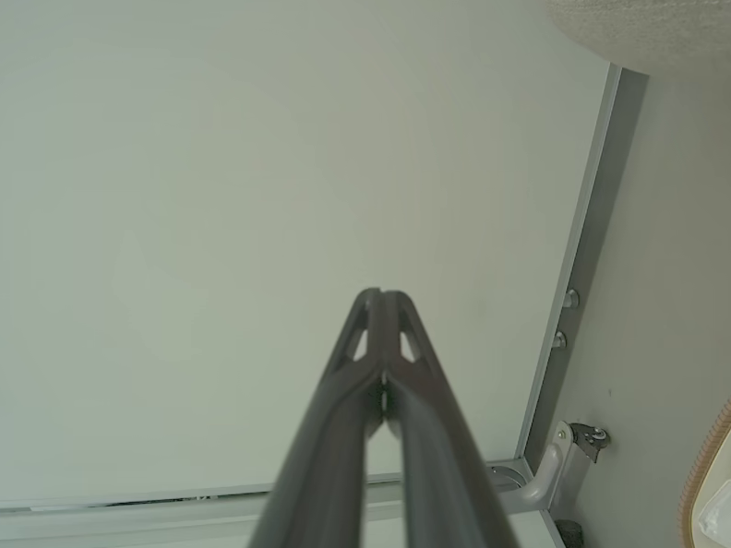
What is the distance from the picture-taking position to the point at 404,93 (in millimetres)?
602

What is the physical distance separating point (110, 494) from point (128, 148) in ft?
2.36

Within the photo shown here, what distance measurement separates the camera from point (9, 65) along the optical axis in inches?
20.77

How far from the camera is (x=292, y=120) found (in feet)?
1.98

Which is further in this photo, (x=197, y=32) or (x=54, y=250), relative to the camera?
(x=54, y=250)

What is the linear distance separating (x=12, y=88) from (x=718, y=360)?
3.048 feet

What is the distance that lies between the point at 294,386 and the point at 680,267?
0.63 metres

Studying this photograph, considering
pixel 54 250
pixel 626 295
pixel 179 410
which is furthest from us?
pixel 179 410

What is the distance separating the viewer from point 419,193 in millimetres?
672

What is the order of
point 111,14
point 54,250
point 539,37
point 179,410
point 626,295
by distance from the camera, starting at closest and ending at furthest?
point 111,14 → point 539,37 → point 54,250 → point 626,295 → point 179,410

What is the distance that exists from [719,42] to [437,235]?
1.679 feet

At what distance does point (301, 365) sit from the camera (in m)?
0.80

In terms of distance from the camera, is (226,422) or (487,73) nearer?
(487,73)

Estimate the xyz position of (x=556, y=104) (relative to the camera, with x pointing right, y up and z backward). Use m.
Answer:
(0.267, 0.237, -0.626)

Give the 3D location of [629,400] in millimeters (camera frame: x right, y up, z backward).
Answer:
(421, -203, -721)

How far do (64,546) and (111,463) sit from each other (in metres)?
0.15

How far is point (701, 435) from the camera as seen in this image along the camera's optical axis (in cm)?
57.9

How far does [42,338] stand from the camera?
2.337 feet

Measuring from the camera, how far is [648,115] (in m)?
0.65

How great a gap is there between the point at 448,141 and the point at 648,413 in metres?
0.50

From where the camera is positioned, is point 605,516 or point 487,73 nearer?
point 487,73

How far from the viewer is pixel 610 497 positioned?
0.78 m

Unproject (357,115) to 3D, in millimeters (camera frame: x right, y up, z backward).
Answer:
(-10, 215, -611)
